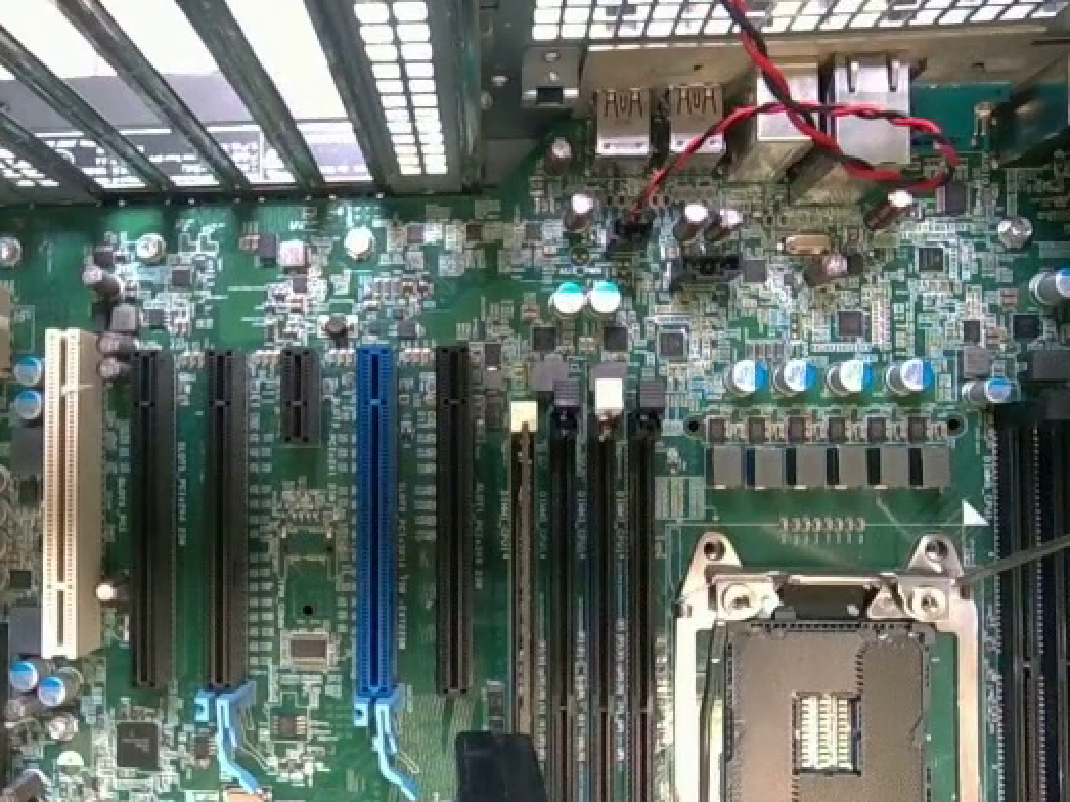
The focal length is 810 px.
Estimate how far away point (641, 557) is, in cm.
20.9
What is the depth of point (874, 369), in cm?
21.0
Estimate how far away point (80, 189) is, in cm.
21.6
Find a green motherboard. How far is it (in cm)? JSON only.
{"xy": [309, 567], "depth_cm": 21.9}
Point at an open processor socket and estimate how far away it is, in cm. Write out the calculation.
Location: (831, 721)
Opposite edges: (674, 721), (980, 724)
Size in pixels = √((980 − 674)² + (724 − 721)²) = 306 px
Real size ≈ 7.8 cm
Depth = focal length × real size / size in pixels = 810 × 7.8 / 306 = 20.6 cm
